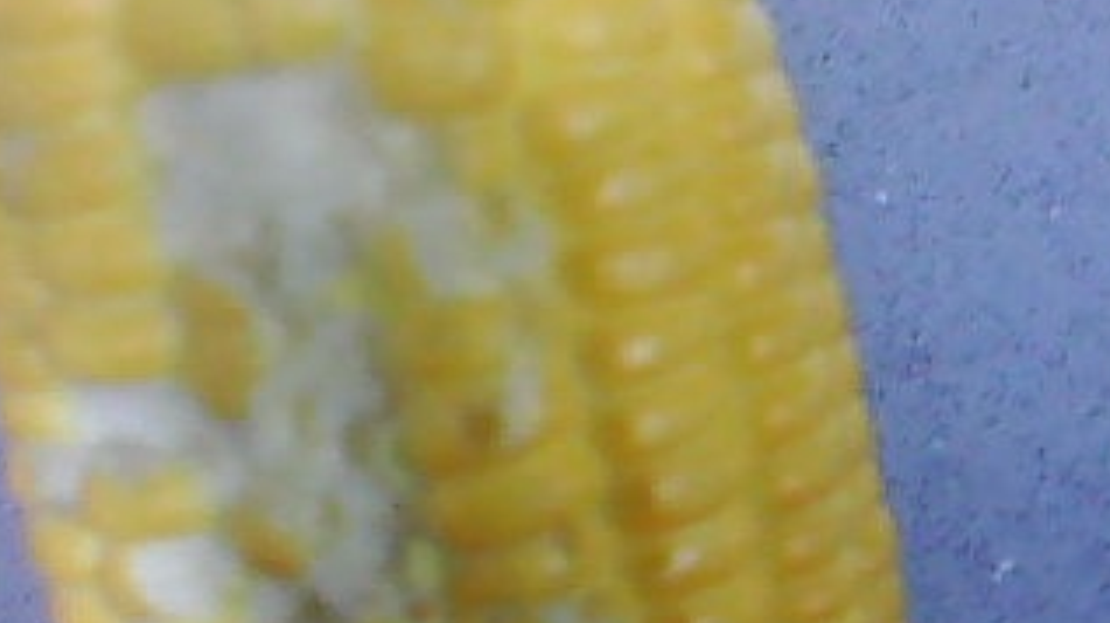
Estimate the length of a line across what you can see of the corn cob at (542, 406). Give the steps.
Physical size ≈ 4.6 cm
Edge pixels: (30, 540), (850, 327)
Size in the image = √((850 - 30)² + (540 - 327)²) = 847 px
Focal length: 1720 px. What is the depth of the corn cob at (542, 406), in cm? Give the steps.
Distance = focal length × physical size / size in the image = 1720 × 4.6 / 847 = 9.3 cm
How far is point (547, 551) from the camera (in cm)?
9.0
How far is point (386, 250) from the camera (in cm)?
8.7
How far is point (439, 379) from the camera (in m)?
0.088
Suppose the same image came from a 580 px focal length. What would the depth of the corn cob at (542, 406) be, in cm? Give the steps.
Distance = focal length × physical size / size in the image = 580 × 4.6 / 847 = 3.1 cm
